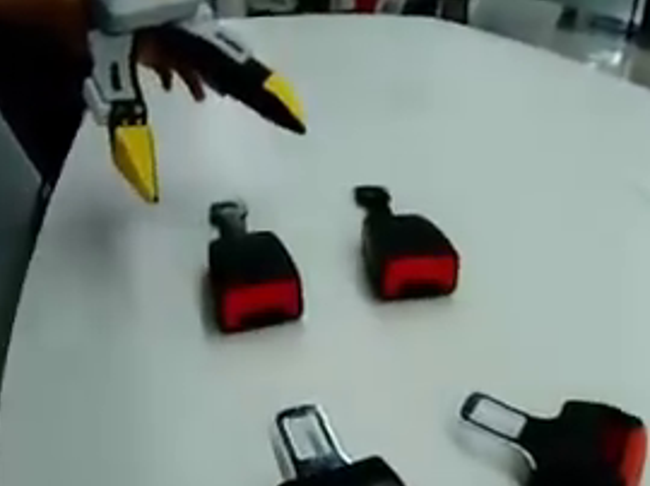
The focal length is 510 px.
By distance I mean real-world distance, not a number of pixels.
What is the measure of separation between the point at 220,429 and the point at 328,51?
0.97 metres

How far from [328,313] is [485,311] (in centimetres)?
9.8

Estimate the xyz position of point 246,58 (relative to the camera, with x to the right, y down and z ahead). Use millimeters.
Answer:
(-58, -130, 343)

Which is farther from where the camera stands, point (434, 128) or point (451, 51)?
point (451, 51)

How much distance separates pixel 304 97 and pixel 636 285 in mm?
530

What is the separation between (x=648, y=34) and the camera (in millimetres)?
4528

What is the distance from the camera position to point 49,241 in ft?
1.23

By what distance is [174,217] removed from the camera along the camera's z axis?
406 millimetres

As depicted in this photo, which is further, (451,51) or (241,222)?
(451,51)

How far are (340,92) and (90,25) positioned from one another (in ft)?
1.61

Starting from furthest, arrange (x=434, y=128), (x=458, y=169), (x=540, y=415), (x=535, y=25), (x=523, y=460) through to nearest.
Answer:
(x=535, y=25), (x=434, y=128), (x=458, y=169), (x=540, y=415), (x=523, y=460)

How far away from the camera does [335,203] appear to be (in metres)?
0.43

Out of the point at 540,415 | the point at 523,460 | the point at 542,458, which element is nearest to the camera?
the point at 542,458

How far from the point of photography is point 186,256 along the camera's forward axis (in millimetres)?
358

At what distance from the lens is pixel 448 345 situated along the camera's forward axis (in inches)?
11.03

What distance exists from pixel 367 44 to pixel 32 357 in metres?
1.08

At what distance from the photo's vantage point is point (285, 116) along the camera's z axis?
1.134 feet

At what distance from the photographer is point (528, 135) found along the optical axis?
619 millimetres

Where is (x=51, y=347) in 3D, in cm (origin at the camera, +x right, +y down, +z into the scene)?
(-16.8, 5.8, 27.4)

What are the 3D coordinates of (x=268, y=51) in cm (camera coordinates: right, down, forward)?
(-13.0, -40.9, 104.0)

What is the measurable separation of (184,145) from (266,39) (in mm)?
760

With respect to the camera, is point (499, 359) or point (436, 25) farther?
point (436, 25)

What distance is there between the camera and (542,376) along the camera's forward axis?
10.09 inches
